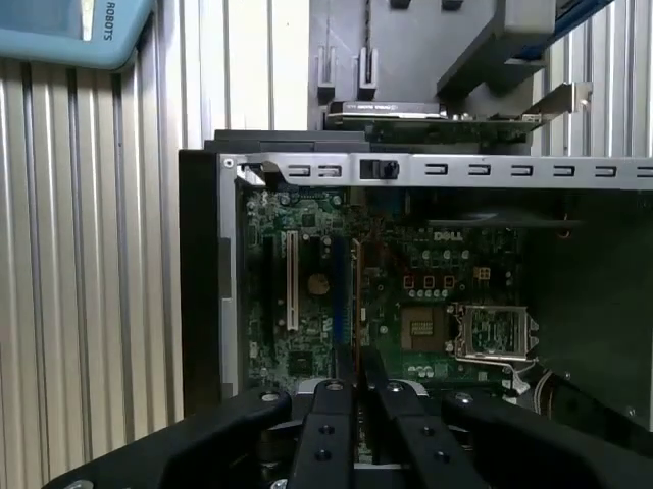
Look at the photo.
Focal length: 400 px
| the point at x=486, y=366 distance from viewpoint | 371mm |
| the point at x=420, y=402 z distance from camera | 107mm |
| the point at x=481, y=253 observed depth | 366mm |
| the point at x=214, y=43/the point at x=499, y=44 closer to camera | the point at x=499, y=44 |
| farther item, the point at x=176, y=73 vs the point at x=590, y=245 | the point at x=176, y=73 |
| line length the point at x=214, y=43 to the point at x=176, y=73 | 45mm |
